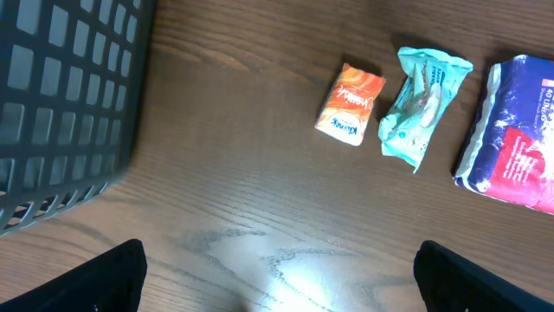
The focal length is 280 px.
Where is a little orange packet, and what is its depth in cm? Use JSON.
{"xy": [343, 120], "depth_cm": 28.6}
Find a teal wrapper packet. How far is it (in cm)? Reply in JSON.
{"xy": [437, 72], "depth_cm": 27.0}
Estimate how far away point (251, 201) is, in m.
0.331
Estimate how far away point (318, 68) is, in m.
0.321
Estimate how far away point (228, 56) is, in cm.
33.1
